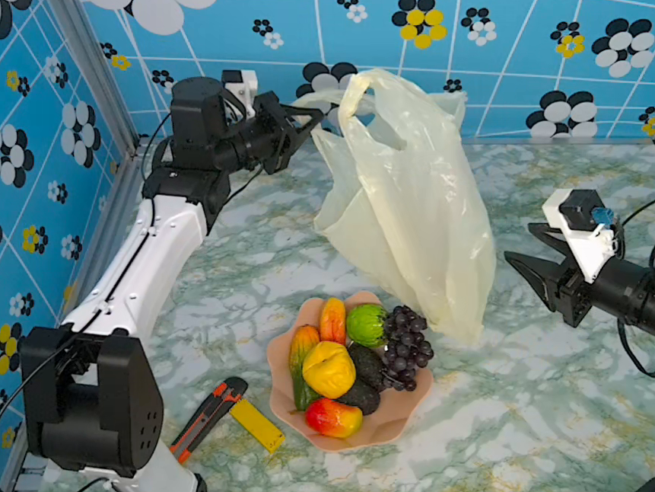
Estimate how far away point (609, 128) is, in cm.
125.2
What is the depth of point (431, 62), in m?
1.12
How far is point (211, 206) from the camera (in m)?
0.62
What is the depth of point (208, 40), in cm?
109.0
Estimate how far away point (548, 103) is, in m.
1.20
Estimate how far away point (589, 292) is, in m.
0.56
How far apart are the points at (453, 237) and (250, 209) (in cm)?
56.0
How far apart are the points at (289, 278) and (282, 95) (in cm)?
39.7
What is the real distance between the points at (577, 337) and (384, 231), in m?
0.43
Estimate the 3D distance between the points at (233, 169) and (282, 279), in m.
0.38
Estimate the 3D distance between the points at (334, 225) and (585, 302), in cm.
31.9
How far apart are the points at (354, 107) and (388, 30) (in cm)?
43.3
